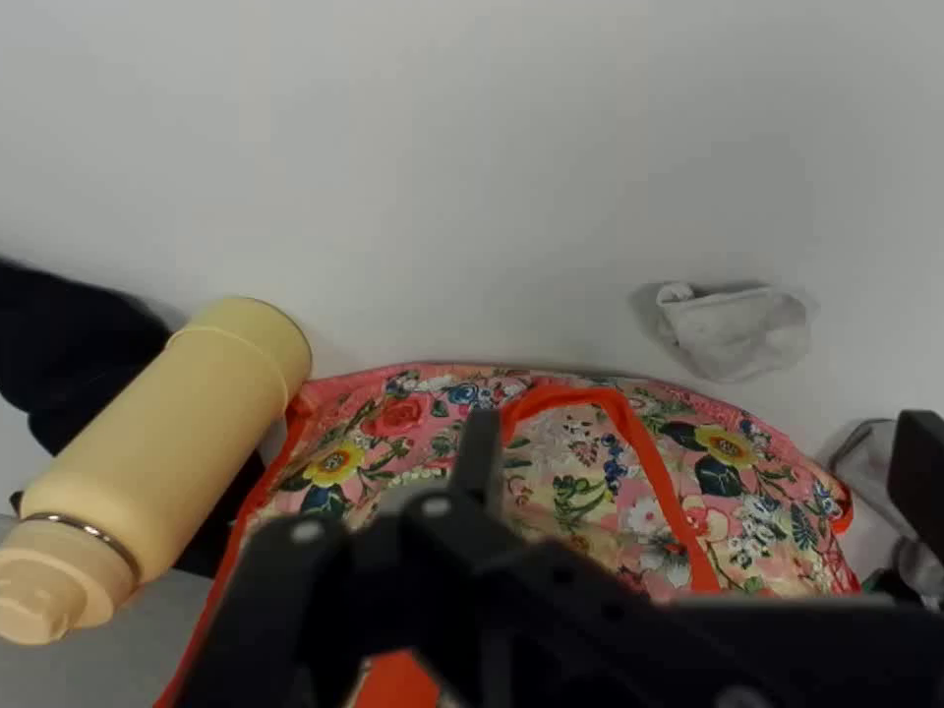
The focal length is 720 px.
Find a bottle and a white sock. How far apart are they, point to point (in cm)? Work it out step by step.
Bottle: at (175, 439), depth ≈ 44.3 cm
White sock: at (735, 330), depth ≈ 47.0 cm
Gap in the image plane ≈ 35.7 cm
Depth gap = 47.0 - 44.3 = 2.7 cm
Straight-line distance = √(gap in the image plane² + depth gap²) = √(35.7² + 2.7²) = 35.8 cm
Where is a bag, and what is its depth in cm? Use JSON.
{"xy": [740, 512], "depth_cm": 42.8}
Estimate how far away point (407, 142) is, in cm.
44.9
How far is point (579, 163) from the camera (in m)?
0.44
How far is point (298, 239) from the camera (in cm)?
50.7
